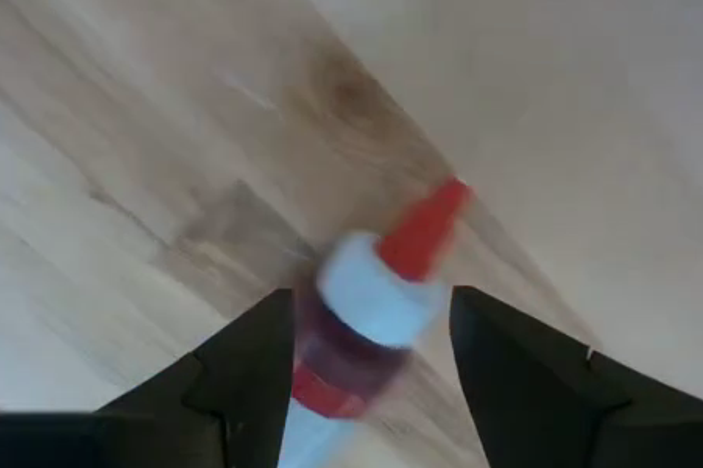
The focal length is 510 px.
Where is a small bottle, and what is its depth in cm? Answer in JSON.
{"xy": [371, 301], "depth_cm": 12.3}
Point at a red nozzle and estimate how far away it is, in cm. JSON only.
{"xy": [410, 247], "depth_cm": 12.6}
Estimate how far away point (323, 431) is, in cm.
13.4
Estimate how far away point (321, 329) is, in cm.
12.8
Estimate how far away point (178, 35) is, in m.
0.125
